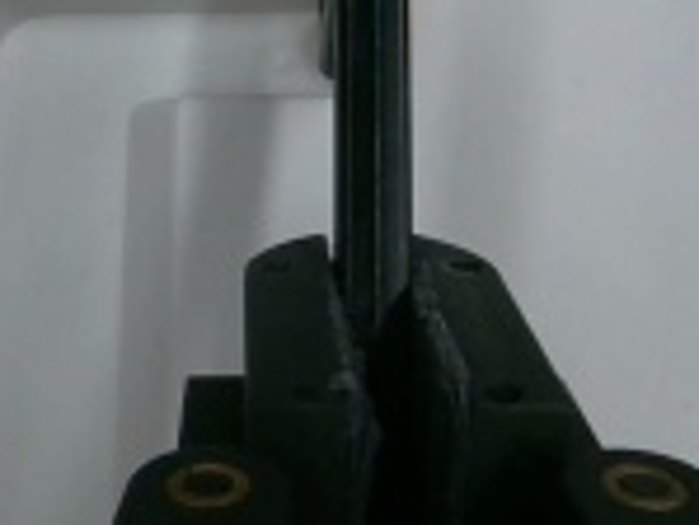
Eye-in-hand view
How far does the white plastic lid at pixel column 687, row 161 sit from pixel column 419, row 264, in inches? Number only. 3.9
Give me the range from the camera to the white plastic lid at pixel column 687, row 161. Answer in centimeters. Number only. 19.0
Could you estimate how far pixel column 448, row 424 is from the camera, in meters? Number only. 0.082
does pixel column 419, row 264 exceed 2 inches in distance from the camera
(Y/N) Y
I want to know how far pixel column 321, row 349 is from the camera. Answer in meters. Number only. 0.086
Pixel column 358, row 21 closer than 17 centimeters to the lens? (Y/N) Y
